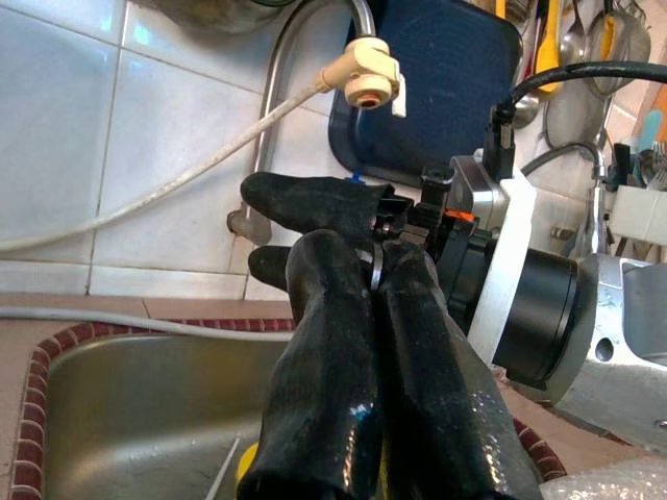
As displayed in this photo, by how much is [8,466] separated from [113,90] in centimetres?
35.7

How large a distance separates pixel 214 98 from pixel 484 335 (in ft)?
1.490

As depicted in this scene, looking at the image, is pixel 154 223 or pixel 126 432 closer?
pixel 126 432

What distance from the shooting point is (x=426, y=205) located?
0.160 metres

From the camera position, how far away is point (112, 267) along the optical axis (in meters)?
0.473

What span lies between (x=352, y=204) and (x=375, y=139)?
434 mm

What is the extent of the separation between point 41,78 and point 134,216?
15.8 centimetres

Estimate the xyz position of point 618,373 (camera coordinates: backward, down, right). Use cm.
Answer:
(-13.5, 4.1, 9.3)

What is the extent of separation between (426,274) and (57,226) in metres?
0.470

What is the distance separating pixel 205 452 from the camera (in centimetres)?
47.4

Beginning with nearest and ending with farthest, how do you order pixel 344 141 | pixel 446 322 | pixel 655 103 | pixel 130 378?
pixel 446 322 → pixel 130 378 → pixel 344 141 → pixel 655 103

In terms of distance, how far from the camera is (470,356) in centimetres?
6.5

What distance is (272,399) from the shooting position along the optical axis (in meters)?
0.062

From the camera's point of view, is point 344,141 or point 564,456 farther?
point 344,141

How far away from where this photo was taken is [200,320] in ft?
1.576

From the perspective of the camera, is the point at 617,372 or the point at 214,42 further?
the point at 214,42

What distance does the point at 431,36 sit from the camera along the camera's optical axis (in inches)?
21.96

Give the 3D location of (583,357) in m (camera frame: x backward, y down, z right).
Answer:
(-0.138, 0.036, 0.082)

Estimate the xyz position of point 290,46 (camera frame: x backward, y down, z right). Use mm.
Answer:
(-489, -240, -54)

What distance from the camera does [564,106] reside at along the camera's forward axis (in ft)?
2.656

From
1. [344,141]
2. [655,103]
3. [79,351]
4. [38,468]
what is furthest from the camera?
[655,103]

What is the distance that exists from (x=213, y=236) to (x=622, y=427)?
473 millimetres

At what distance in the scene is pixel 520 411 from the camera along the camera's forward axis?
1.527 feet
